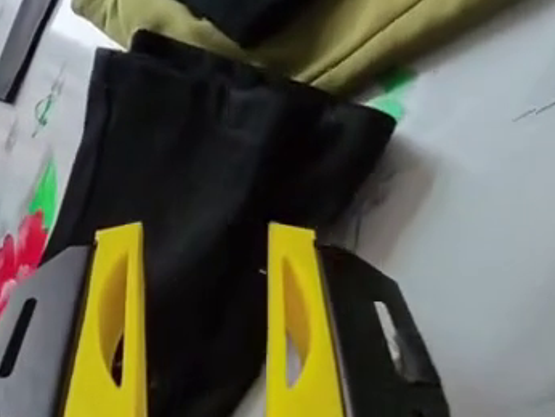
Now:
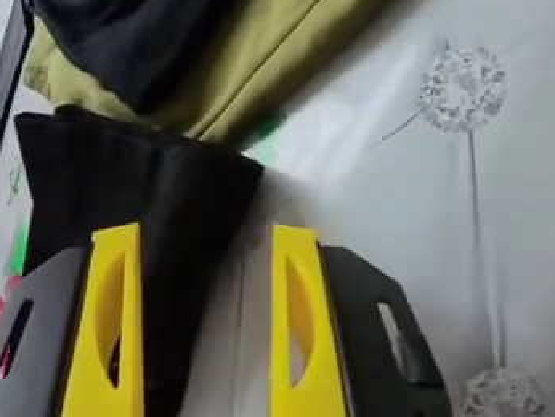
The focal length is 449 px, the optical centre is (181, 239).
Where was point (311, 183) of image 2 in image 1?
[448, 147]
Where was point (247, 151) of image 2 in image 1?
[371, 103]
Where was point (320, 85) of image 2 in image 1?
[456, 50]
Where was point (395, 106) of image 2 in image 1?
[543, 84]
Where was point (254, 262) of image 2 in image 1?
[368, 223]
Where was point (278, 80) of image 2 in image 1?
[417, 35]
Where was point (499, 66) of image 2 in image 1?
out of view
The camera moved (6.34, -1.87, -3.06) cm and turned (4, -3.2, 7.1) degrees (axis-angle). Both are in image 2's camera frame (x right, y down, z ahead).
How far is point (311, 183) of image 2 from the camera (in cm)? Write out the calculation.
Match in image 1: (448, 147)
Lens distortion: too large to triangulate
Depth by eye ≈ 20.9 cm
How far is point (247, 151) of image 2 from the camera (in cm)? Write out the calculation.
Match in image 1: (371, 103)
Lens distortion: too large to triangulate
Depth by eye ≈ 24.6 cm
